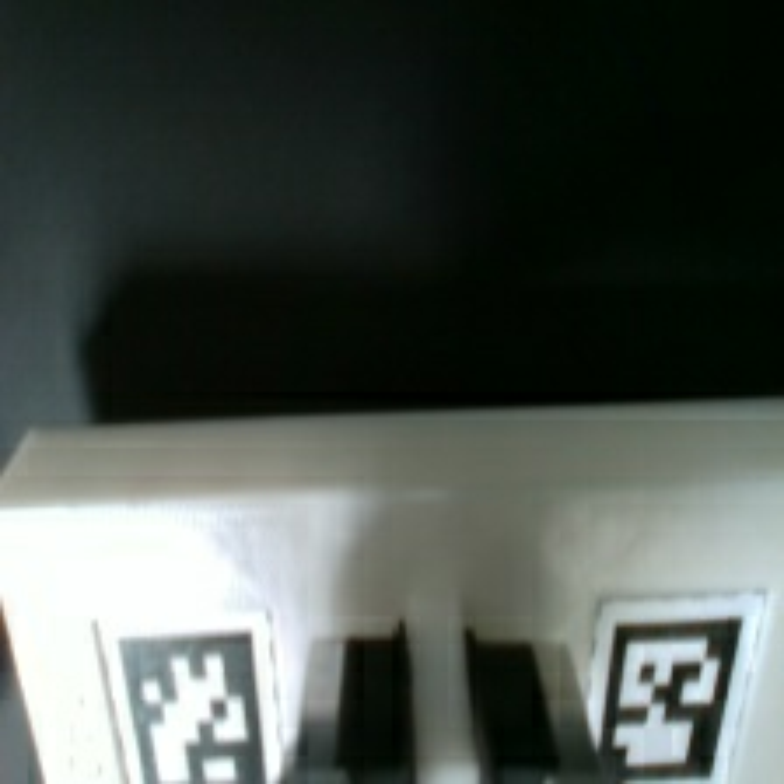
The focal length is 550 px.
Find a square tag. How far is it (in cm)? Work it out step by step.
Position in the image: (670, 680)
Endpoints: (594, 676), (747, 692)
Apparent size = √((747 − 594)² + (692 − 676)²) = 154 px
True size ≈ 2.4 cm
Distance from the camera = focal length × true size ÷ apparent size = 550 × 2.4 ÷ 154 = 8.6 cm
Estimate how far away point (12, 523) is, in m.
0.07
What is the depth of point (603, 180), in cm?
9.6
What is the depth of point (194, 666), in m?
0.08
